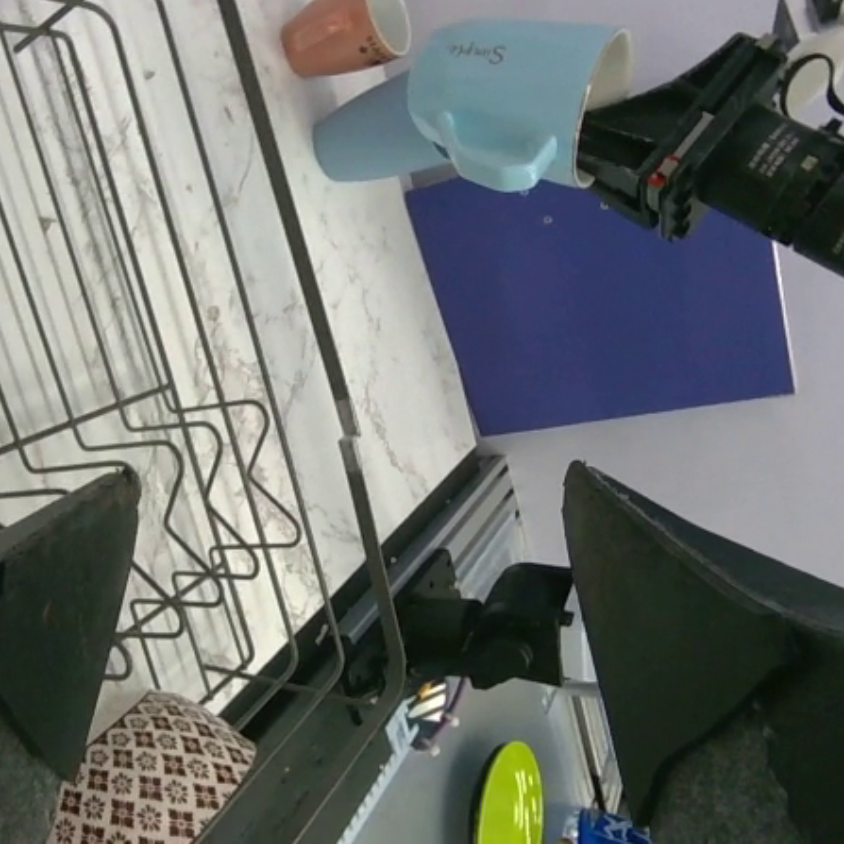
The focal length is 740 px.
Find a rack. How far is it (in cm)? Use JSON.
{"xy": [12, 235], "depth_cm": 34.9}
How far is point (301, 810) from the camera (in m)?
0.489
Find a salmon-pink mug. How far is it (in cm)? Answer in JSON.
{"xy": [355, 27], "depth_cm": 54.5}
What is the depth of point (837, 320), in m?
0.672
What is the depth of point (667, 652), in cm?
9.9
